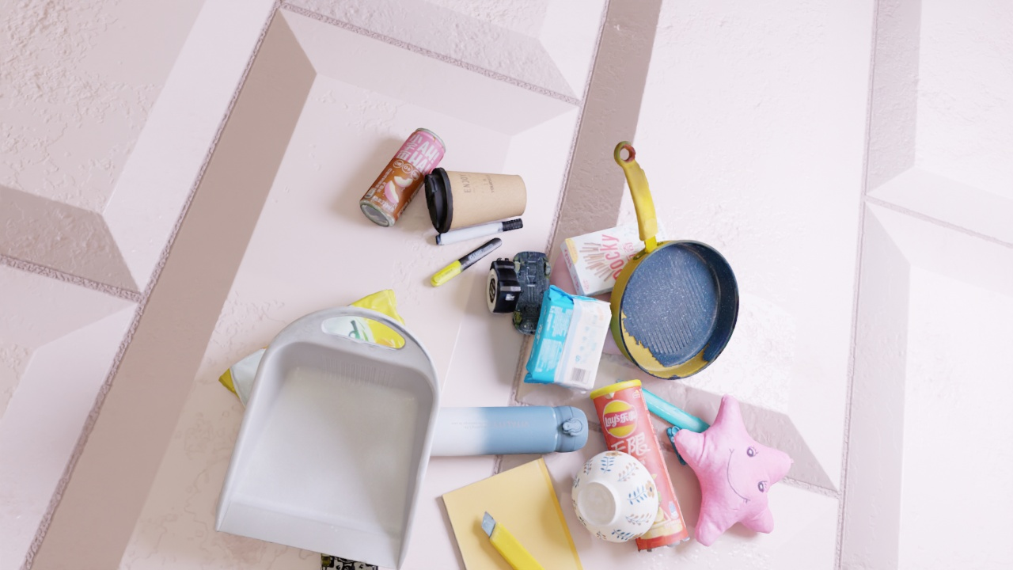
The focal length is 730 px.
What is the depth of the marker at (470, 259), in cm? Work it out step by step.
Edge pixels: (430, 284), (501, 239)
Actual size across the line of sight ≈ 11.9 cm
Size in the image = sqrt((501 - 430)^2 + (284 - 239)^2) = 84 px
Depth = focal length * actual size / size in the image = 730 * 11.9 / 84 = 103.4 cm
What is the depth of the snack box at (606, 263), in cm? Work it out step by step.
Edge pixels: (566, 266), (644, 247)
Actual size across the line of sight ≈ 11.4 cm
Size in the image = sqrt((644 - 566)^2 + (266 - 247)^2) = 80 px
Depth = focal length * actual size / size in the image = 730 * 11.4 / 80 = 104.0 cm
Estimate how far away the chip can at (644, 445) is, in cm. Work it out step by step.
Edge pixels: (613, 383), (664, 545)
Actual size across the line of sight ≈ 22.7 cm
Size in the image = sqrt((664 - 613)^2 + (545 - 383)^2) = 170 px
Depth = focal length * actual size / size in the image = 730 * 22.7 / 170 = 97.5 cm
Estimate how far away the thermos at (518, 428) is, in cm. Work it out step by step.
Edge pixels: (433, 432), (587, 429)
Actual size across the line of sight ≈ 20.1 cm
Size in the image = sqrt((587 - 433)^2 + (432 - 429)^2) = 154 px
Depth = focal length * actual size / size in the image = 730 * 20.1 / 154 = 95.3 cm
